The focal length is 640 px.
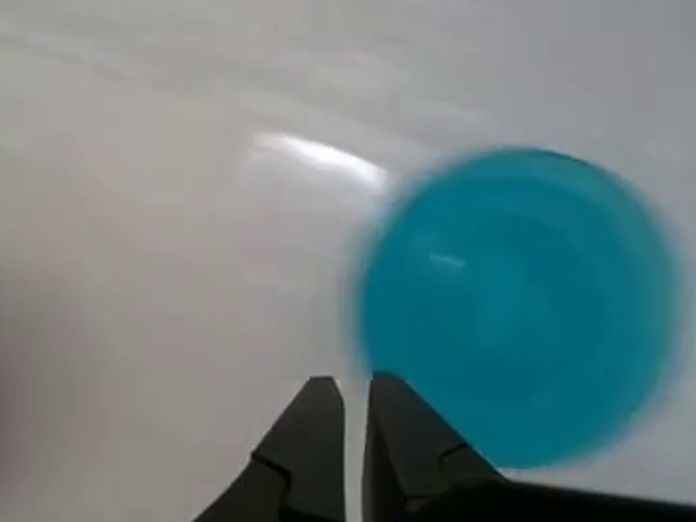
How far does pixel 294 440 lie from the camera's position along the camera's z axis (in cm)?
8.2

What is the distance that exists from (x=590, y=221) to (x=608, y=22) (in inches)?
3.07

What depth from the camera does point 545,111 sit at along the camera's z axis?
26.6 centimetres

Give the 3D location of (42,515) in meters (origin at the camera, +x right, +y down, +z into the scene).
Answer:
(-0.142, 0.118, 0.272)

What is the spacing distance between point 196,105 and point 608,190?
17.3 centimetres

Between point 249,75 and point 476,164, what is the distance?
10.5 centimetres

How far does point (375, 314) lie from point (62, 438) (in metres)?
0.155

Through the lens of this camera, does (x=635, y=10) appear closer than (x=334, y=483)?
No

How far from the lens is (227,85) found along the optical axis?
283 mm

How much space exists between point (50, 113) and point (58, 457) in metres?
0.164

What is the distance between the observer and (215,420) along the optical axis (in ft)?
0.872

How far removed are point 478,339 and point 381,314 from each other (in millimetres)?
38

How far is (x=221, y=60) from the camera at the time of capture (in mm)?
285

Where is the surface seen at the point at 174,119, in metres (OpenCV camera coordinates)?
(-0.079, -0.065, 0.284)

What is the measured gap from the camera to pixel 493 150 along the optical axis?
26.5 cm

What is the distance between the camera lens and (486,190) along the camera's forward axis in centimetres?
26.2

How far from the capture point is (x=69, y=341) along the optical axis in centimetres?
28.0

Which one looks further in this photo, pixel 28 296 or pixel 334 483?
pixel 28 296

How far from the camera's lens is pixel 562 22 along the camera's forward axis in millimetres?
269

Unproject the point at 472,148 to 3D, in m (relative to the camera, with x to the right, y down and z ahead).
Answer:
(0.048, -0.044, 0.267)
